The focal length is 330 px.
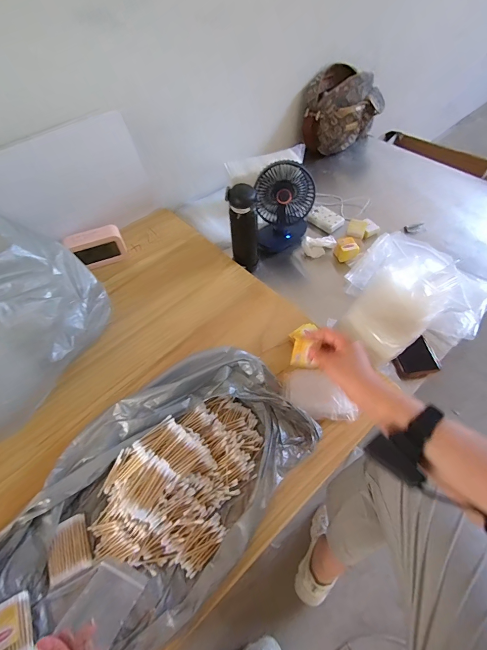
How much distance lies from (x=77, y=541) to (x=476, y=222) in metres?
1.36

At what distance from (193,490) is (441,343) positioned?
0.59 metres

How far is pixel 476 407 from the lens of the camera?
43.02 inches

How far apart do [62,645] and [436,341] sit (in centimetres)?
78.0

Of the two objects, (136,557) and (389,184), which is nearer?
(136,557)

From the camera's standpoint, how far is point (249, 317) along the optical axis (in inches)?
28.32

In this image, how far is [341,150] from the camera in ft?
3.88

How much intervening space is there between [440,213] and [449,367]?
55.0 centimetres

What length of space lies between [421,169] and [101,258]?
1.10 m

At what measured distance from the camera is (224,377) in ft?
1.85

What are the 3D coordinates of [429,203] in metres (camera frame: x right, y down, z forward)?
(0.673, -0.439, 1.198)

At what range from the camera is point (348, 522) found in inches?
27.05

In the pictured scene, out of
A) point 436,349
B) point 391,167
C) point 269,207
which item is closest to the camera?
point 436,349

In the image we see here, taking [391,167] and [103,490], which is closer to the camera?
[103,490]

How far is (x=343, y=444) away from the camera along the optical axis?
0.55m

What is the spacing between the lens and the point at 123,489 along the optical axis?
1.589 ft

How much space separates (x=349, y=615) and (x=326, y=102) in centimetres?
145.3

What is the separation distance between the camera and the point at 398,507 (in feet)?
1.78

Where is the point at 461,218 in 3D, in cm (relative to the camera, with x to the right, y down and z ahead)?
(74.6, -36.6, 113.4)

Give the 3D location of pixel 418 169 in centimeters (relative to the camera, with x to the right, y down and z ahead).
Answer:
(61.9, -55.1, 117.1)

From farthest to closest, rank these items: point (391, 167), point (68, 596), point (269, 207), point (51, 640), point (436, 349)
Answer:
point (391, 167)
point (269, 207)
point (436, 349)
point (68, 596)
point (51, 640)

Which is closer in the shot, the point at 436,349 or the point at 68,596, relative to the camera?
the point at 68,596

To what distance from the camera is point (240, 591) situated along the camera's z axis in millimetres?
837
